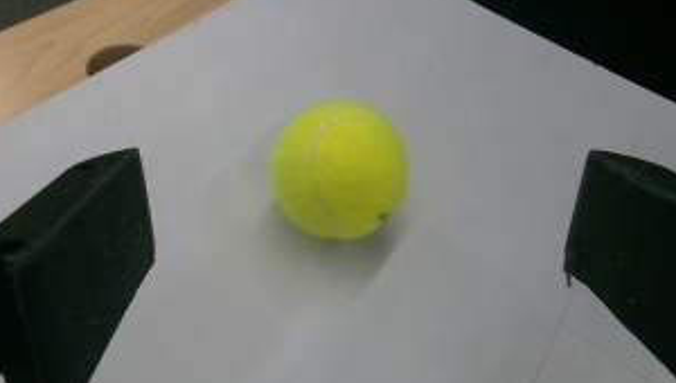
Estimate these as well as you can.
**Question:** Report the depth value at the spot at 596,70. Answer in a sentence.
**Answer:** From the lens, the spot at 596,70 is about 403 millimeters away.

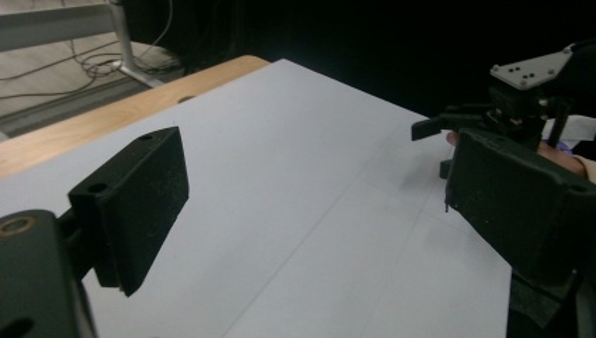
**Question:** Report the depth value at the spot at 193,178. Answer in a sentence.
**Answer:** From the lens, the spot at 193,178 is about 370 millimeters away.

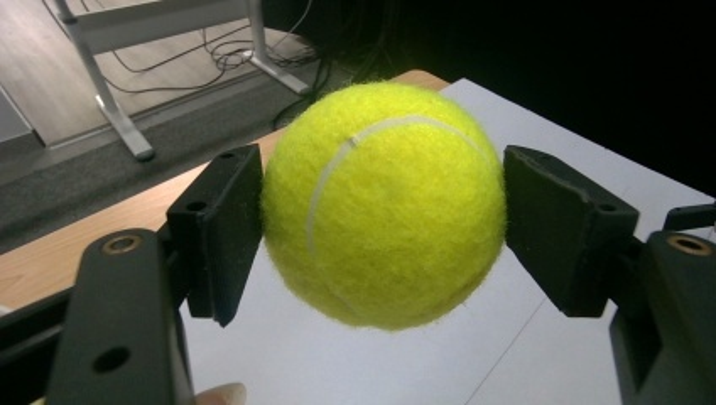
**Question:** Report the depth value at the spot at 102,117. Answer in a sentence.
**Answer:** From the lens, the spot at 102,117 is about 1604 millimeters away.

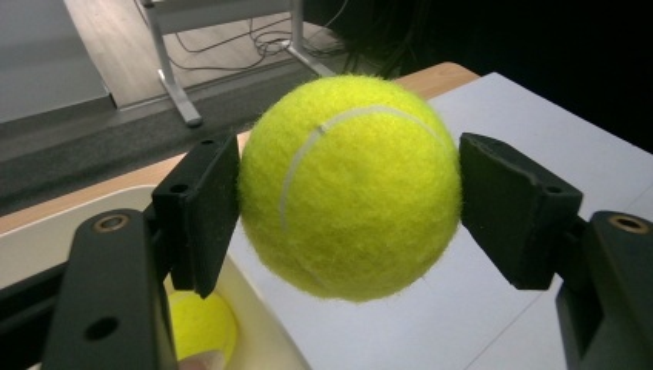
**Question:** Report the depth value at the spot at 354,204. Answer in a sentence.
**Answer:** From the lens, the spot at 354,204 is about 68 millimeters away.

